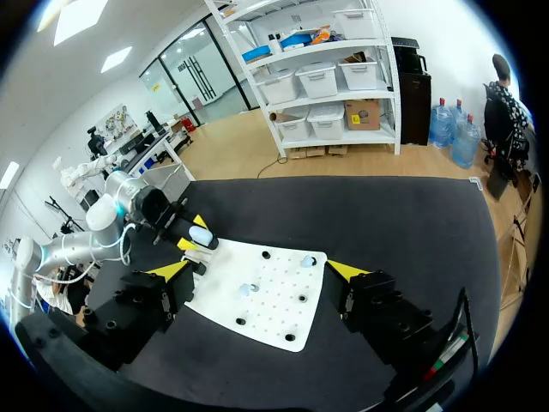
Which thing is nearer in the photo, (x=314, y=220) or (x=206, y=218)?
(x=314, y=220)

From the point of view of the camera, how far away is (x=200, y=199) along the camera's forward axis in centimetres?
50.9

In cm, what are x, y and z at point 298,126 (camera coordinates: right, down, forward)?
(31.5, -65.9, 151.1)

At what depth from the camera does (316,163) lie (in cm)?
159.6

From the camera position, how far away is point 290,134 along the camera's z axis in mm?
1613

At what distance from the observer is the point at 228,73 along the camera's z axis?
9.595 feet

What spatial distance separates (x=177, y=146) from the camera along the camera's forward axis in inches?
130.04

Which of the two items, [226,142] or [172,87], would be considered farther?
[172,87]

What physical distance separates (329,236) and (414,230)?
156 millimetres

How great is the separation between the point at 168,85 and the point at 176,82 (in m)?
0.281

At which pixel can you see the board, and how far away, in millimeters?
(256, 301), 250 millimeters

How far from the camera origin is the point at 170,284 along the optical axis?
0.242ft

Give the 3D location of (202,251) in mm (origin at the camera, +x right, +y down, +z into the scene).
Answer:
(-129, 110, 361)

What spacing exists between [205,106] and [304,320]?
4.467m

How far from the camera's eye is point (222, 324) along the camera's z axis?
0.785 feet

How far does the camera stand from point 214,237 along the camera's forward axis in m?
0.337

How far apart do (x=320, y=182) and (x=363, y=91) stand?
1188 millimetres

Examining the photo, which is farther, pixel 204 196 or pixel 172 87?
pixel 172 87
